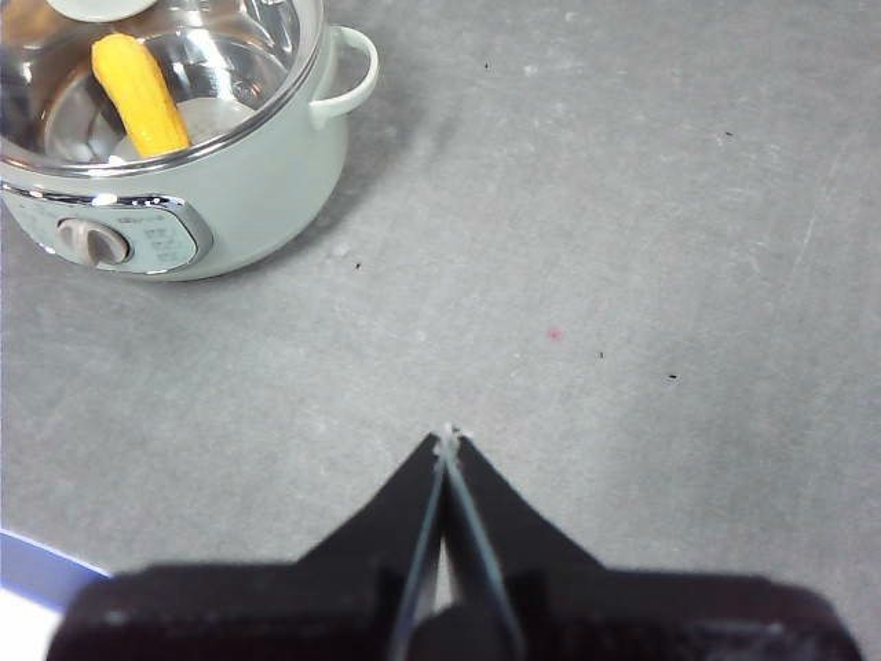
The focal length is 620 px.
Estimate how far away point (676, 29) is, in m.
0.600
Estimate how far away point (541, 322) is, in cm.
46.6
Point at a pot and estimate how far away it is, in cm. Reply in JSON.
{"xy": [208, 181], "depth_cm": 36.4}
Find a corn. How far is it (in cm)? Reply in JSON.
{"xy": [139, 94], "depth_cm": 43.2}
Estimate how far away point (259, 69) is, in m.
0.497
